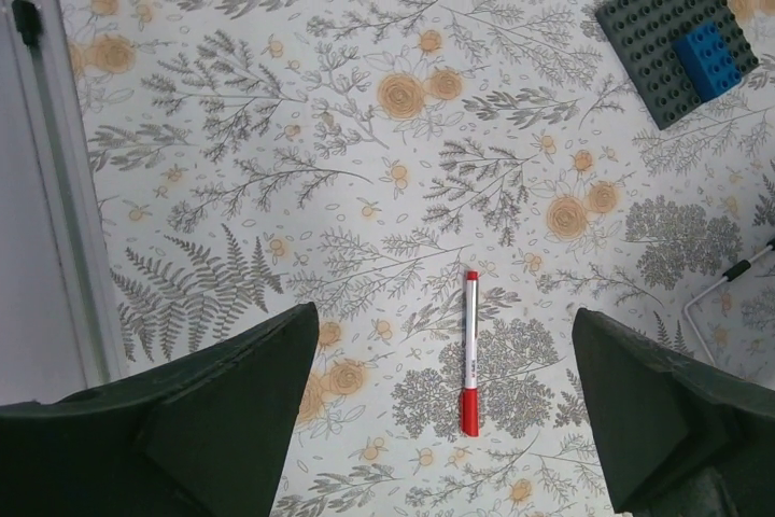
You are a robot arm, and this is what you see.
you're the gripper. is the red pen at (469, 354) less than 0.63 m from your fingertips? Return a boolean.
true

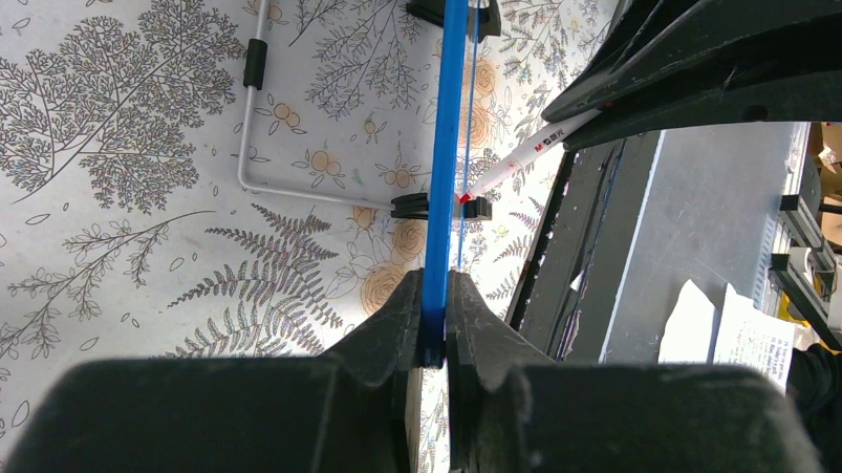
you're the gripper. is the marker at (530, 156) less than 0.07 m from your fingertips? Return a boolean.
false

